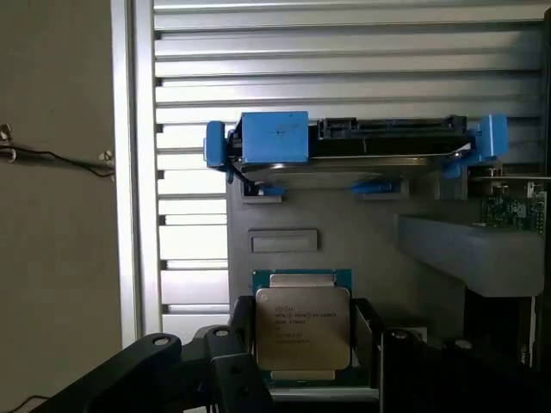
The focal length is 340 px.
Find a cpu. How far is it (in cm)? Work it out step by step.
Location: (300, 326)
Edge pixels: (301, 270), (301, 379)
Apparent size = 379 − 270 = 109 px
Real size ≈ 4.3 cm
Depth = focal length × real size / apparent size = 340 × 4.3 / 109 = 13.4 cm
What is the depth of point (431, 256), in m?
0.21
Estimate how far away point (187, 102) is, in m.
0.29
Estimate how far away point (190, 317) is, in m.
0.29
